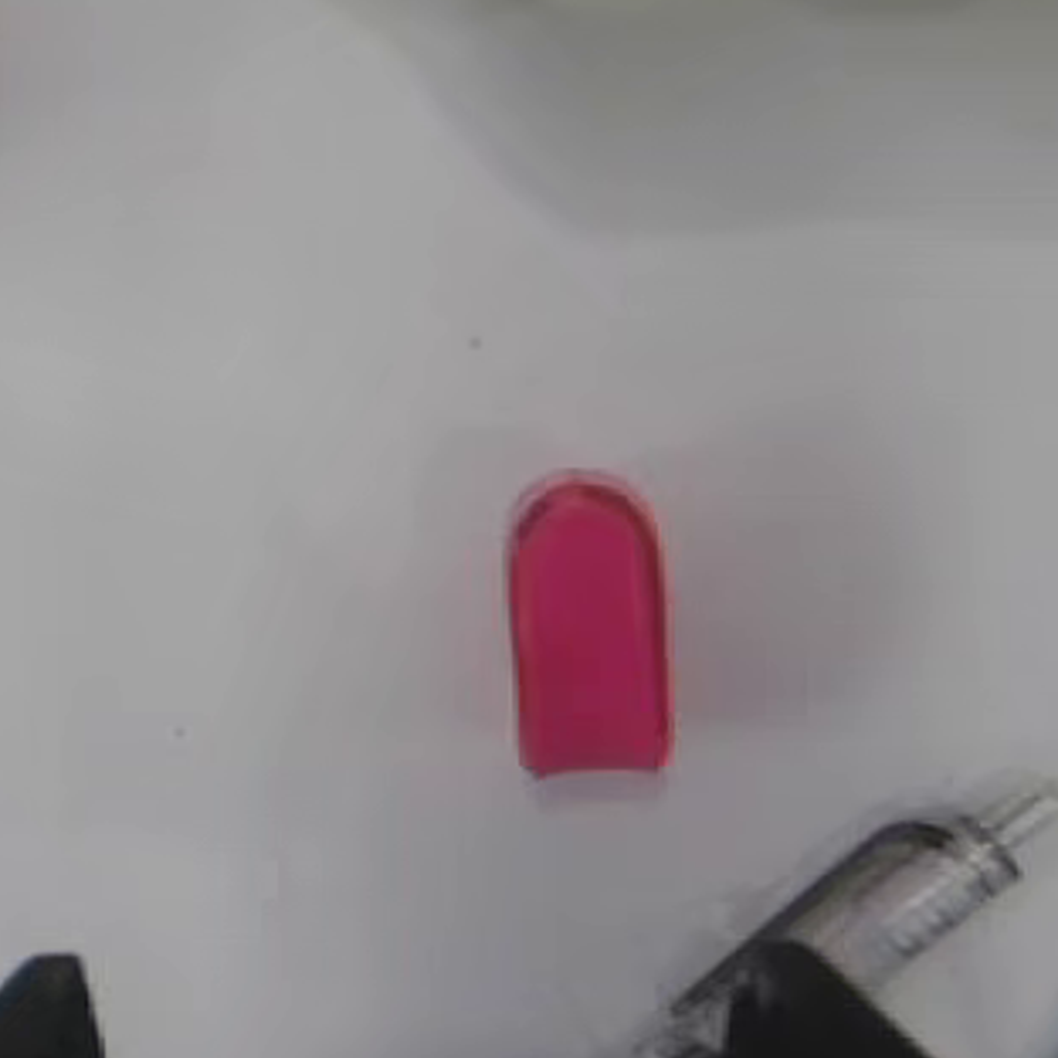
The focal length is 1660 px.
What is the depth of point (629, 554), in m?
0.200
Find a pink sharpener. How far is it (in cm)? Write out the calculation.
Pixel: (588, 578)
Endpoints: (580, 472), (596, 766)
Size in pixels = sqrt((596 - 580)^2 + (766 - 472)^2) = 294 px
Real size: about 3.7 cm
Distance from the camera = focal length * real size / size in pixels = 1660 * 3.7 / 294 = 20.9 cm
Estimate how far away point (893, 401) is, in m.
0.230
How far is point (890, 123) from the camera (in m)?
0.229
